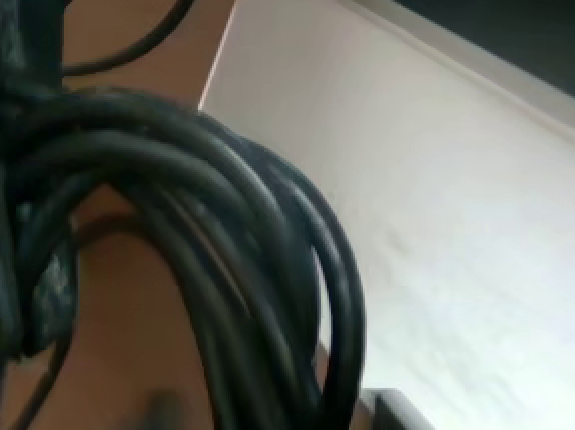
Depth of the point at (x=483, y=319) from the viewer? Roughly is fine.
about 0.63 m

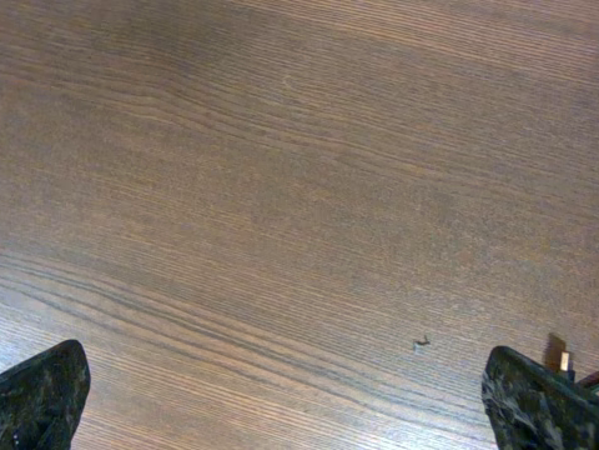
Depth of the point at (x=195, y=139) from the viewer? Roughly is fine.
about 0.32 m

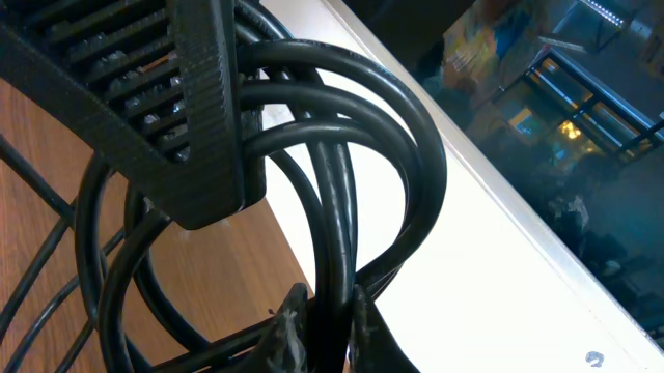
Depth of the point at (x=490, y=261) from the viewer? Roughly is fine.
about 0.48 m

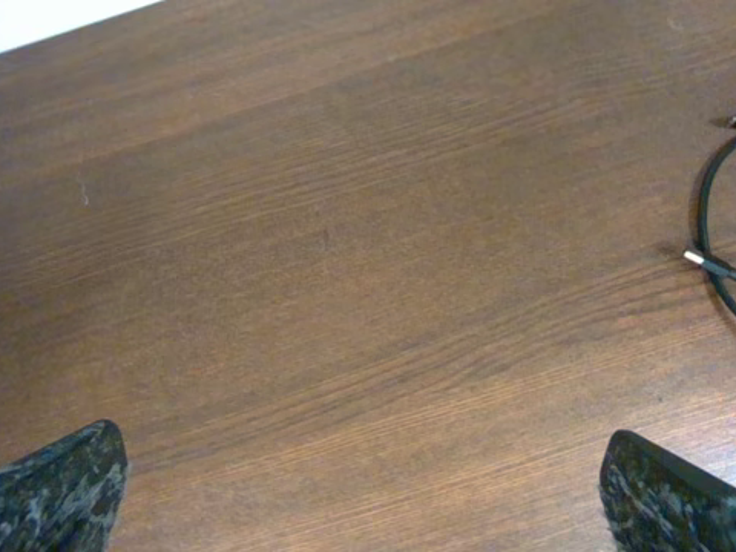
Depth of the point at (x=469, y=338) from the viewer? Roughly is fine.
about 0.36 m

